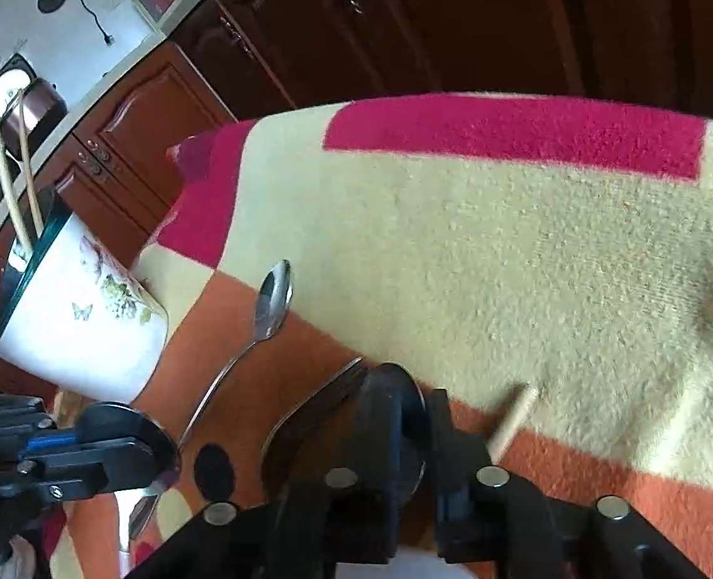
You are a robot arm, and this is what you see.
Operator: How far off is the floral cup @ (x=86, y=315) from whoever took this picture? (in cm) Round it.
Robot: Approx. 20 cm
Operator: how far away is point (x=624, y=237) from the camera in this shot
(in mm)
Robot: Approx. 86 mm
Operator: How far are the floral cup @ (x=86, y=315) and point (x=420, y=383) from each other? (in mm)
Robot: Approx. 205 mm
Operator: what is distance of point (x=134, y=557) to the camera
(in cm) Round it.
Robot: Approx. 17 cm
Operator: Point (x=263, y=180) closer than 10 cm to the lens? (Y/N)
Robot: N
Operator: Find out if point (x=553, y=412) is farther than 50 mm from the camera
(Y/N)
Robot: Y
